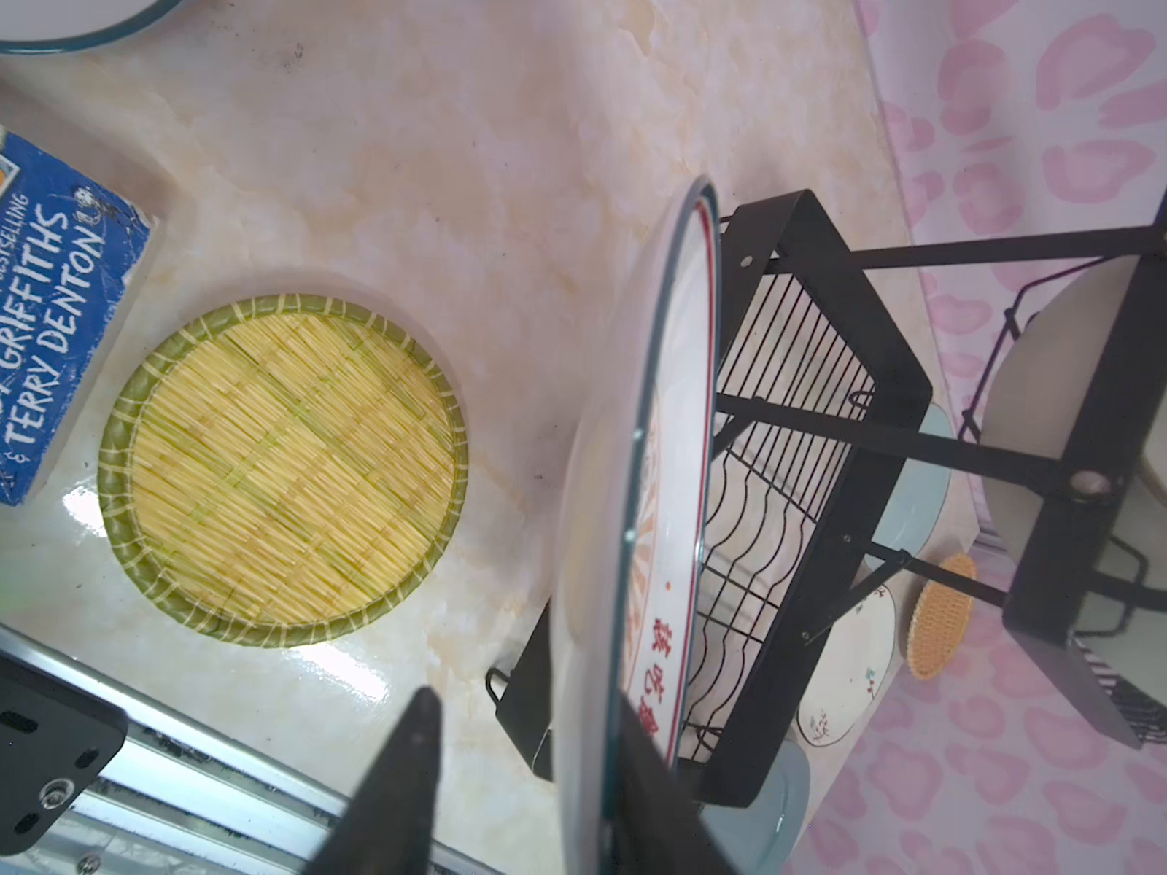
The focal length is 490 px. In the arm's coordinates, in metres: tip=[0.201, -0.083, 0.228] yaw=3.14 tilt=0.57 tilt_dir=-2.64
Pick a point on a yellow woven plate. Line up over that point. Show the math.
Yellow woven plate: at (284, 453)
Spot straight below the gripper: (323, 463)
Error right in the image ≈ -0.019 m
Error up in the image ≈ 0.008 m
Image right, in the arm's axes = (cos(yaw), sin(yaw)) = (cos(3.14), sin(3.14)) = (-1.000, 0.002)
Image up, in the arm's axes = (-sin(yaw), cos(yaw)) = (-0.002, -1.000)
Move = error right × image right + error up × image up = -0.019 × (-1.000, 0.002) + 0.008 × (-0.002, -1.000) = (0.019, -0.008) m
Goal = tip + move = (0.201, -0.083) + (0.019, -0.008) = (0.220, -0.091) m
Distance to move = √(0.019² + (-0.008)²) = 0.021 m
Lined up before moving (within 0.02 m)? 0.021 ≥ 0.02, so no
